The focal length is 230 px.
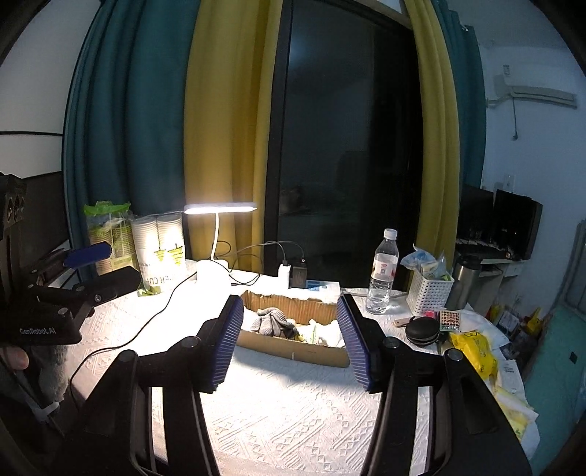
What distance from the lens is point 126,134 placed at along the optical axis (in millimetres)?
582

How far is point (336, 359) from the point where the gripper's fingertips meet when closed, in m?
0.32

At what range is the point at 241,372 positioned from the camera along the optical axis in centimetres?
35.9

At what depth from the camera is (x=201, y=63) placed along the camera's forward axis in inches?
20.85

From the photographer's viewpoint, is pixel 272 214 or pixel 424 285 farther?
pixel 272 214

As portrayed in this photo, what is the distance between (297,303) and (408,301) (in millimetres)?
348

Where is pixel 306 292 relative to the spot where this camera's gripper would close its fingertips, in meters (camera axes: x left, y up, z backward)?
(-0.043, -0.111, -0.480)

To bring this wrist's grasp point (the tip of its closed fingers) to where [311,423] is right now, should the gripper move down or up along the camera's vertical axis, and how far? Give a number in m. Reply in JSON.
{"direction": "down", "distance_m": 0.252}

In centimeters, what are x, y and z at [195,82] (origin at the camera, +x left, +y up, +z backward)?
(31.2, 51.3, -56.2)

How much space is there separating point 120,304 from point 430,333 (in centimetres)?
77.8

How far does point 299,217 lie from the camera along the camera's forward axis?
3.393ft

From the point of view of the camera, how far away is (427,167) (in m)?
0.89

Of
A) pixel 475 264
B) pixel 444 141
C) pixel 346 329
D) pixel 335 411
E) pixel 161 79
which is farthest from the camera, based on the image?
pixel 444 141

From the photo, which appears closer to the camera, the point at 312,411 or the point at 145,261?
the point at 312,411

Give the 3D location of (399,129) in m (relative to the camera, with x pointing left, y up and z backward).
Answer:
(-0.562, 0.561, -0.961)

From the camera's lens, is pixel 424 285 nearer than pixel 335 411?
No

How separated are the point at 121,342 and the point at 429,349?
692 mm

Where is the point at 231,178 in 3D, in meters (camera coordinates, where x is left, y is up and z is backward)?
(0.197, 0.202, -0.722)

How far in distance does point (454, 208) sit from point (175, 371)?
1249 mm

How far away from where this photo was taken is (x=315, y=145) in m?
0.94

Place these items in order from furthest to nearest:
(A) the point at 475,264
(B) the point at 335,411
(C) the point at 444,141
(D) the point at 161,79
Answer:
(C) the point at 444,141
(D) the point at 161,79
(A) the point at 475,264
(B) the point at 335,411

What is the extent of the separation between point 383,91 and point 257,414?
134.6 cm

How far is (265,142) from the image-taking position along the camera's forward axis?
68.1cm

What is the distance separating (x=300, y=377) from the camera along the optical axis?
14.10 inches

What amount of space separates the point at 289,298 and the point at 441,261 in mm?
408

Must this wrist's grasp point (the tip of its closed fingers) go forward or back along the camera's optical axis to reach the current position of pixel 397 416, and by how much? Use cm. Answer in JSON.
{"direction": "back", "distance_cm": 8.3}

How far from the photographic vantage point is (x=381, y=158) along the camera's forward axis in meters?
0.99
